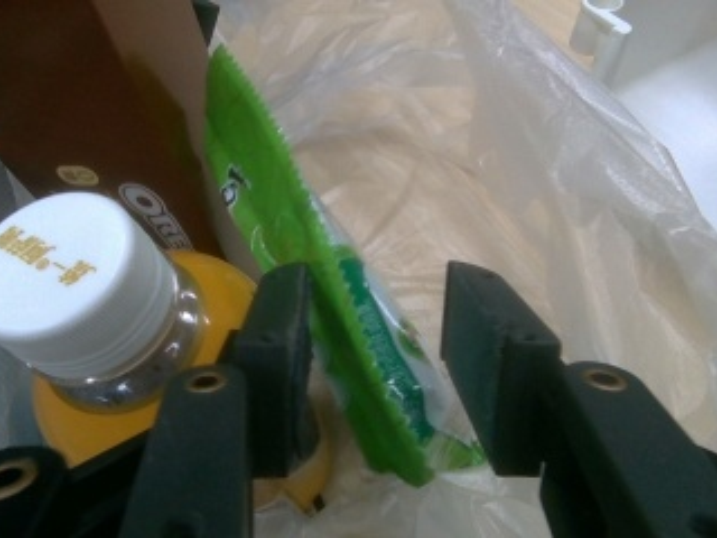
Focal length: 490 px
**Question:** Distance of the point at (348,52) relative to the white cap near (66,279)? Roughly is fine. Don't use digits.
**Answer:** Nine inches

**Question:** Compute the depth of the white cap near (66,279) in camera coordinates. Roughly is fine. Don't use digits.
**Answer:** Three inches

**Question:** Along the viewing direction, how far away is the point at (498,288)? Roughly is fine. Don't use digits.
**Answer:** Four inches

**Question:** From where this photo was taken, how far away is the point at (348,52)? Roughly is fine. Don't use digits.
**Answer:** Ten inches

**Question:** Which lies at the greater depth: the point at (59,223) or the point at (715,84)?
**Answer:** The point at (715,84)

